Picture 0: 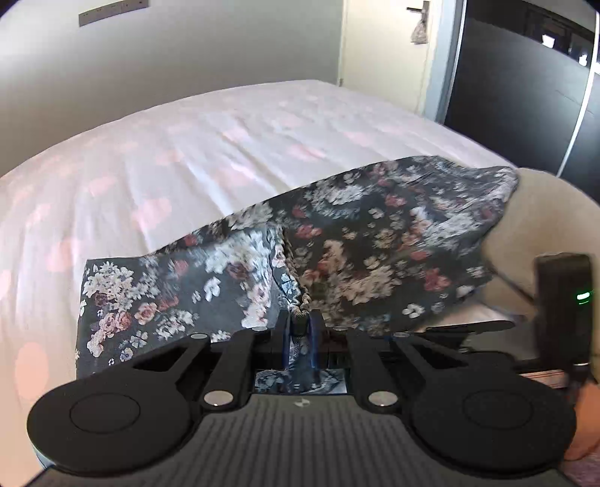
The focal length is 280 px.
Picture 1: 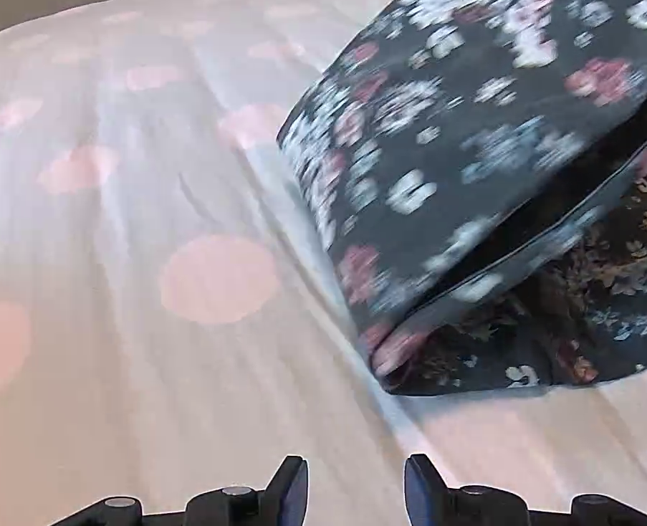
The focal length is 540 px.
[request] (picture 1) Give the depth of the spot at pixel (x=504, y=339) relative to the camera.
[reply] It's 257 mm away.
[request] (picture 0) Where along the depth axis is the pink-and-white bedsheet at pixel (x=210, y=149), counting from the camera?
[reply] 505 mm.
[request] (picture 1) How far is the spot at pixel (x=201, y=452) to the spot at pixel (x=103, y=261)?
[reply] Just about 149 mm.
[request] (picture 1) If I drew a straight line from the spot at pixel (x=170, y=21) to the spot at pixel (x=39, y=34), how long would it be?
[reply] approx 257 mm
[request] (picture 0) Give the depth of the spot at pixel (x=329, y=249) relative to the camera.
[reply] About 313 mm.
